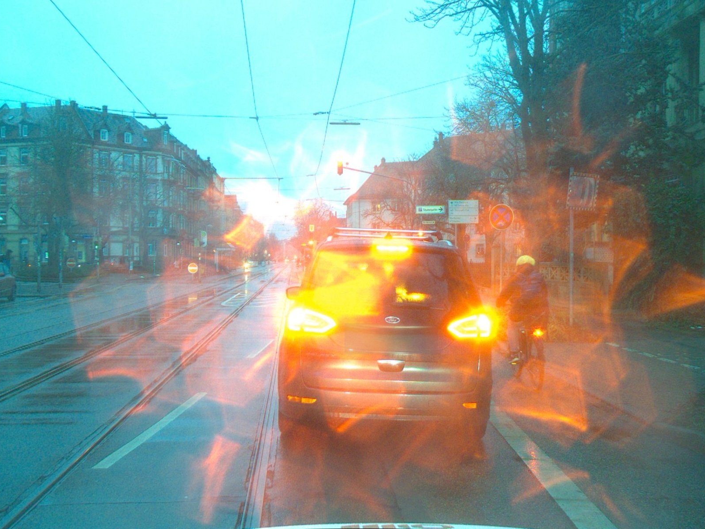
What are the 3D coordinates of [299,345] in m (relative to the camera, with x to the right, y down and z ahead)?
(-0.41, 0.60, 5.53)

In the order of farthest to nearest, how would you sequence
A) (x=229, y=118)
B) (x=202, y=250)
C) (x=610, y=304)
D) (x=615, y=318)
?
1. (x=202, y=250)
2. (x=229, y=118)
3. (x=610, y=304)
4. (x=615, y=318)

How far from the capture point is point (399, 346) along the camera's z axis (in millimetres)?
5491

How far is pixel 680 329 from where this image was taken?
15.4m

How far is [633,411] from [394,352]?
12.3 feet

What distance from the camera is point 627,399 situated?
843 centimetres

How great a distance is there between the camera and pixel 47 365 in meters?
10.4

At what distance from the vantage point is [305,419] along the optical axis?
5454 millimetres

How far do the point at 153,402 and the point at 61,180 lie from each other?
53.1 meters

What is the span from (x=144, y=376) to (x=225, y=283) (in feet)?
126

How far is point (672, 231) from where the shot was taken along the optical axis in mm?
16391

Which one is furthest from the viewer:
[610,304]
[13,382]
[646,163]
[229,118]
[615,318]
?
[229,118]

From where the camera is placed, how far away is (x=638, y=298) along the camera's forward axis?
17287 millimetres

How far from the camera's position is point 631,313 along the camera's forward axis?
20.1 meters

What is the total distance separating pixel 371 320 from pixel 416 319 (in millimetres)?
346

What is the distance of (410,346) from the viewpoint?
5.52 meters

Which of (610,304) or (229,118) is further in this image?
(229,118)

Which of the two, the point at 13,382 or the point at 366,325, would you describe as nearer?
the point at 366,325

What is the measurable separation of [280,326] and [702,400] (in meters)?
5.19

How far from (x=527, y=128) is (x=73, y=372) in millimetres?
10042

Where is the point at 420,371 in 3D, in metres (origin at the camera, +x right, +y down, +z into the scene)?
(0.52, 0.78, 5.47)

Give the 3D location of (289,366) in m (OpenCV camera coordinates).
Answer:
(-0.49, 0.76, 5.56)

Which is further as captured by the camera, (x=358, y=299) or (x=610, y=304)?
(x=610, y=304)
